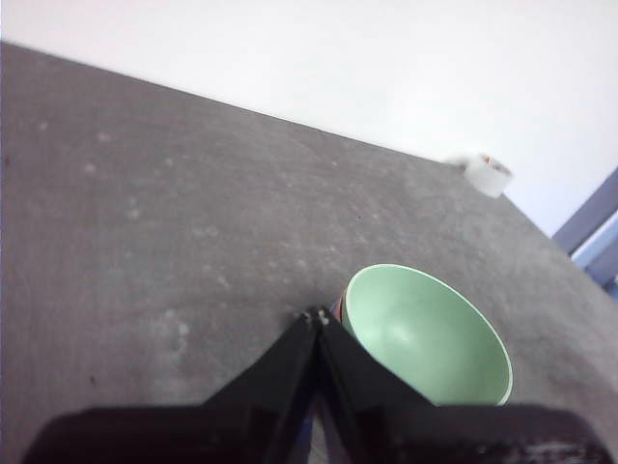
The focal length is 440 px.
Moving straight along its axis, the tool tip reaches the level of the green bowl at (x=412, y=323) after 0.266 metres.
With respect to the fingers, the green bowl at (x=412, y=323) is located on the right.
